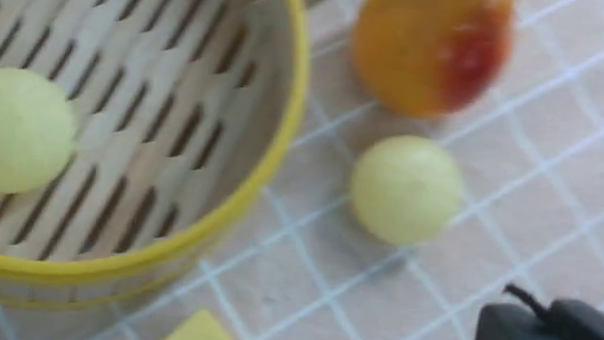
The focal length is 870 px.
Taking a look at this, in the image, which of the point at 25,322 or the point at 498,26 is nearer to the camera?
the point at 25,322

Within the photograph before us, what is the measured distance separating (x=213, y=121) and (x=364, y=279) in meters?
0.113

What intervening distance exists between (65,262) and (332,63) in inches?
8.16

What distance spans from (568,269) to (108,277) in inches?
10.23

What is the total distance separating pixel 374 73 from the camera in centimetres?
46.0

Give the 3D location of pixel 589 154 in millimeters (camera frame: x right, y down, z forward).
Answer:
(161, -9, 521)

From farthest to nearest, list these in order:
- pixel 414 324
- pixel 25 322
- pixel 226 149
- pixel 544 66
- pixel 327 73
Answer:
pixel 544 66
pixel 327 73
pixel 414 324
pixel 226 149
pixel 25 322

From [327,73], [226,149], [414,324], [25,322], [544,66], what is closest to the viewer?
[25,322]

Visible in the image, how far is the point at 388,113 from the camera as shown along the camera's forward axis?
19.35 inches

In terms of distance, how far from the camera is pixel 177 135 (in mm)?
424

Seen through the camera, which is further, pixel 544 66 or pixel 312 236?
pixel 544 66

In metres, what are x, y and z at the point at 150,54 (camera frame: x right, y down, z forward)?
(-0.076, -0.058, 0.431)

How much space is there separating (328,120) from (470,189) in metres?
0.086

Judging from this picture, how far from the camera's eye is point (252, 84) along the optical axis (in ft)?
1.442

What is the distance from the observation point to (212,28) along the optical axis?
0.453 meters

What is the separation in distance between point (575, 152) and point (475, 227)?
0.080 m

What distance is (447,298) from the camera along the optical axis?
1.527ft

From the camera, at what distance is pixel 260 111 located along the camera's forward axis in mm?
433

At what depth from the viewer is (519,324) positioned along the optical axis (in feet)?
0.368

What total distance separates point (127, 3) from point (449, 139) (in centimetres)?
19.2

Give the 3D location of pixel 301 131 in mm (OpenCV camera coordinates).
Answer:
(0, -21, 473)

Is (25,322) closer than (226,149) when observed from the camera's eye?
Yes

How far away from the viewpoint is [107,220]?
40.3 cm
